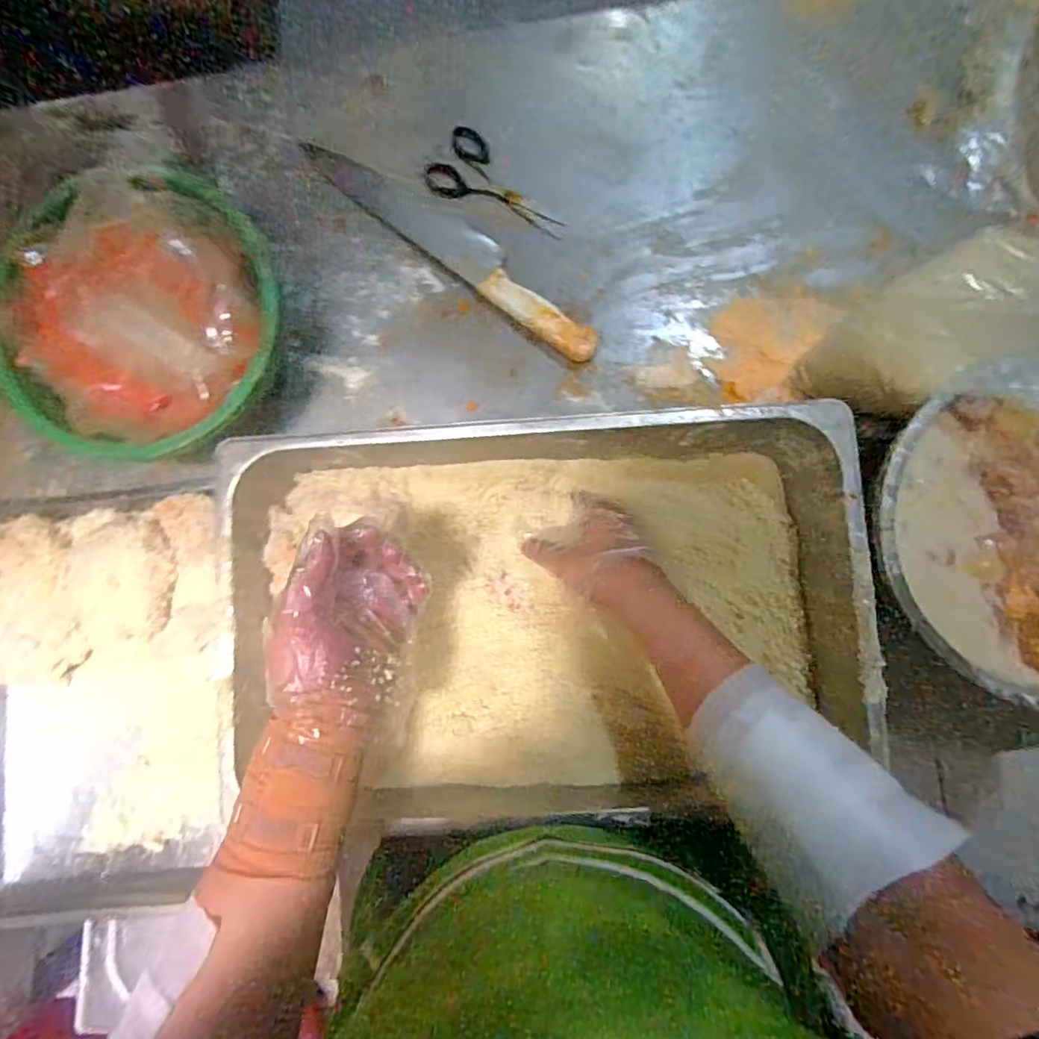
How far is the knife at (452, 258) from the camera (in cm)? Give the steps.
Edge pixels: (308, 142), (593, 356)
Real size parallel to the image plane ≈ 36.6 cm
Size in pixels = √((593 - 308)² + (356 - 142)²) = 356 px
Focal length ≈ 580 px
Depth = focal length · real size / size in pixels = 580 · 36.6 / 356 = 59.6 cm
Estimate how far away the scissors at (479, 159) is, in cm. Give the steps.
Edge pixels: (455, 126), (558, 237)
Real size parallel to the image plane ≈ 15.6 cm
Size in pixels = √((558 - 455)² + (237 - 126)²) = 151 px
Depth = focal length · real size / size in pixels = 580 · 15.6 / 151 = 59.9 cm
